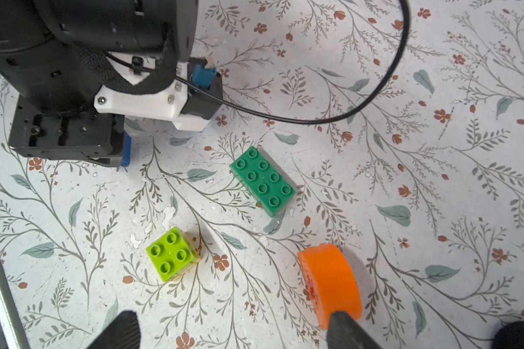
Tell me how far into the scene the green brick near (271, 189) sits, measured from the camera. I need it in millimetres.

approximately 261 mm

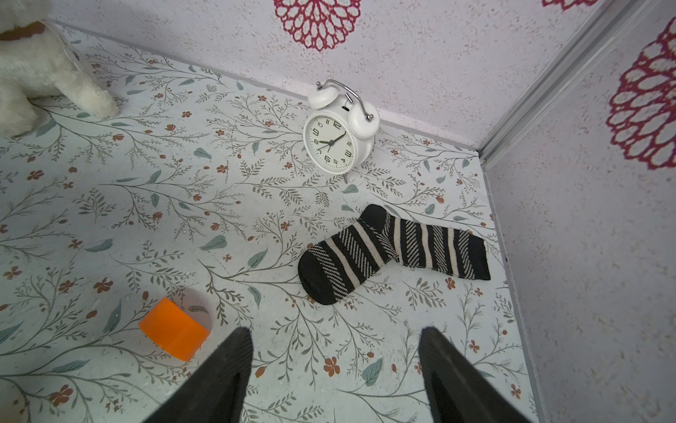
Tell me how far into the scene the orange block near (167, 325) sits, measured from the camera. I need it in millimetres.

approximately 236 mm

